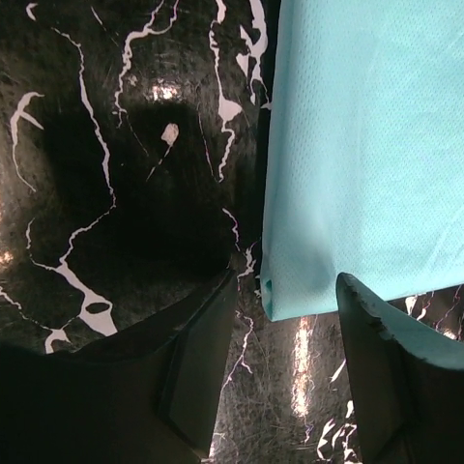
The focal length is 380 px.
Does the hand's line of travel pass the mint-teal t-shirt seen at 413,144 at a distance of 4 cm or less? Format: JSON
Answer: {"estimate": false}
